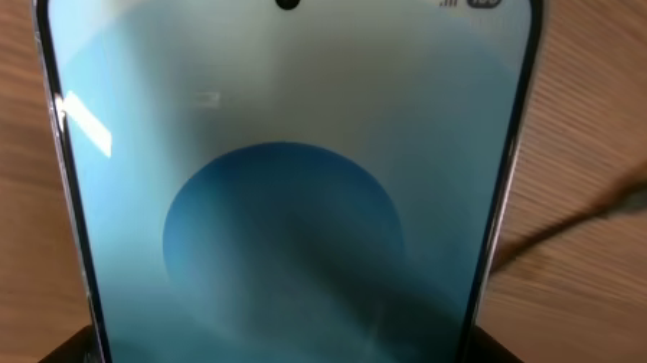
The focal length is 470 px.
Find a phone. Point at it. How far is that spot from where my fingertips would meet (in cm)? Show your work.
Where the fingertips would meet: at (281, 350), depth ≈ 9.5 cm
Phone: at (290, 84), depth ≈ 6.9 cm
Forward = object depth - fingertip depth = 6.9 - 9.5 = -2.6 cm
Right of the fingertips ≈ 0.2 cm
Down from the fingertips ≈ -4.9 cm
Distance = √(forward² + right² + down²) = √((-2.6)² + 0.2² + (-4.9)²) = 5.6 cm
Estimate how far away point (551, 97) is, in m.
0.17
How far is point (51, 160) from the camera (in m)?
0.13
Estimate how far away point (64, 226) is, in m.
0.14
